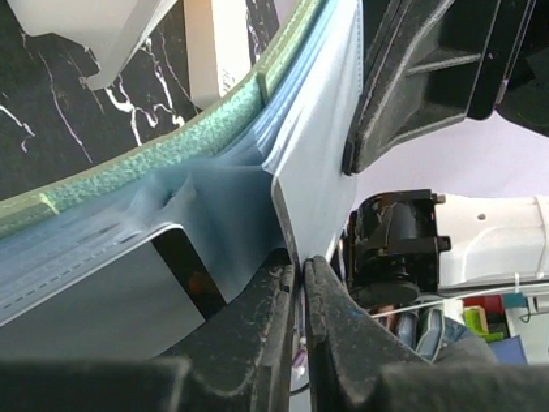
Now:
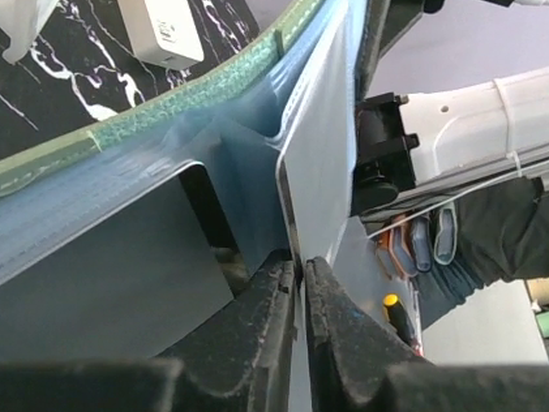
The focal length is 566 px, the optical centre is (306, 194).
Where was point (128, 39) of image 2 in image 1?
[188, 81]
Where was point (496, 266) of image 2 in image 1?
hidden
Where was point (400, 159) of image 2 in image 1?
[428, 260]
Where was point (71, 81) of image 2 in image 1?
[131, 115]
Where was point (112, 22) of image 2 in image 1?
[178, 61]
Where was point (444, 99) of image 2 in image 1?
[482, 206]
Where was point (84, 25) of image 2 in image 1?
[153, 59]
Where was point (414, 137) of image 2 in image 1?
[446, 240]
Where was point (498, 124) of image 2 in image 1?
[535, 243]
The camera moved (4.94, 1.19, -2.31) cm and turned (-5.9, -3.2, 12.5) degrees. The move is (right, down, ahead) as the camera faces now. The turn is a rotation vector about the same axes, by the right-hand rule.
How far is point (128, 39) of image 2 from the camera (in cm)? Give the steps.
In image 1: (188, 81)
Lens distortion: small
Without the rotation = (188, 81) rotated by (5.9, 3.2, -12.5) degrees = (190, 47)
Shift in x = 190 - 128 = 62 px
Pixels from centre = 190 - 306 = -116 px
Depth = (focal length * move right - pixels from centre * move ahead) / shift = (566 * 4.94 - (-116) * (-2.31)) / 62 = (2796.04 - 267.96) / 62 = 2528.08 / 62 = 40.8 cm
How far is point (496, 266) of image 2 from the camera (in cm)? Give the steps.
In image 1: hidden, so can't triangulate
Depth by eye: about 89.4 cm
